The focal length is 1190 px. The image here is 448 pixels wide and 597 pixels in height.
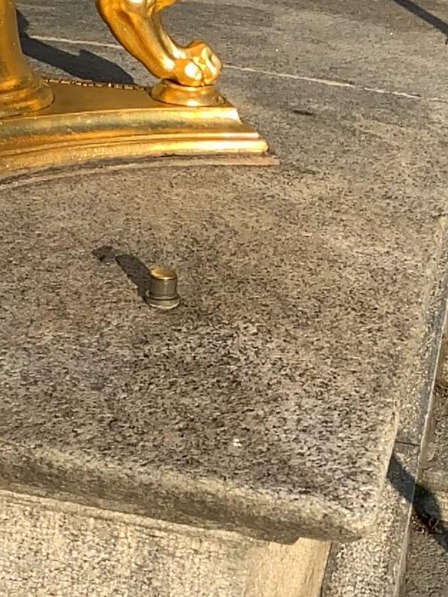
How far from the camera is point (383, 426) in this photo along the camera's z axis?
107cm

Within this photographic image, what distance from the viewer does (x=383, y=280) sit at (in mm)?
1349

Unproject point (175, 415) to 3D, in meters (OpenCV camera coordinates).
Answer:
(-0.04, 0.10, 1.05)

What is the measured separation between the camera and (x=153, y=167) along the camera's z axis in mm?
1672

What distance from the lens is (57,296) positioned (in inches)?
49.2

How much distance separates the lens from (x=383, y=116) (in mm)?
2052

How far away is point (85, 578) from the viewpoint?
46.7 inches

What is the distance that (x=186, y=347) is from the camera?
3.81 ft

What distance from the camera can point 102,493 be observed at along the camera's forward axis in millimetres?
1007

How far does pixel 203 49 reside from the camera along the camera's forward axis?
2349mm

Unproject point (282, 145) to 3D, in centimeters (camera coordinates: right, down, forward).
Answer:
(9, -23, 183)
